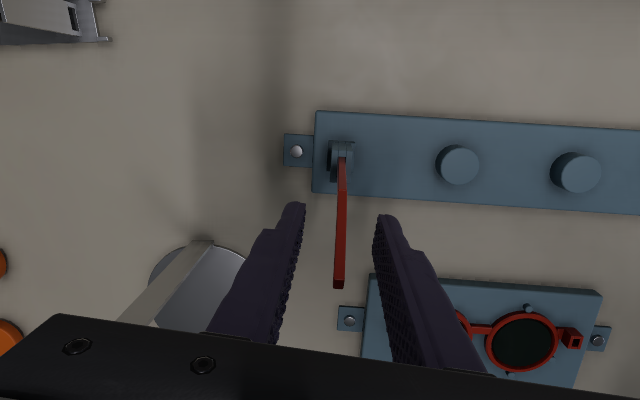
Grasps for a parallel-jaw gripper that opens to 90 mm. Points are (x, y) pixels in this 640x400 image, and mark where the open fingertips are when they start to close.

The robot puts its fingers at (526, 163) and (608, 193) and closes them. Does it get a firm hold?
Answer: Yes

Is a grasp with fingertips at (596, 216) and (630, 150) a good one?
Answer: No

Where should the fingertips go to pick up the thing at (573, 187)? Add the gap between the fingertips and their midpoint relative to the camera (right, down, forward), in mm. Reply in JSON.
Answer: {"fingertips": [[555, 203], [589, 137]], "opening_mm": 48, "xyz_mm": [174, -20, 248]}

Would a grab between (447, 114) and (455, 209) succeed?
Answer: Yes

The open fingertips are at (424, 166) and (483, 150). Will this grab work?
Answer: Yes

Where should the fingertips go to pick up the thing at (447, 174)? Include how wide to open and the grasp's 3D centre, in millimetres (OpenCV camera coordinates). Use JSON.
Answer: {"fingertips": [[435, 192], [474, 132]], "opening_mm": 48, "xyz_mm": [94, -26, 251]}

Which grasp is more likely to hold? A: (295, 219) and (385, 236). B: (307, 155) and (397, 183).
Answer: A

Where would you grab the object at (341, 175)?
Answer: [[308, 217], [372, 219]]

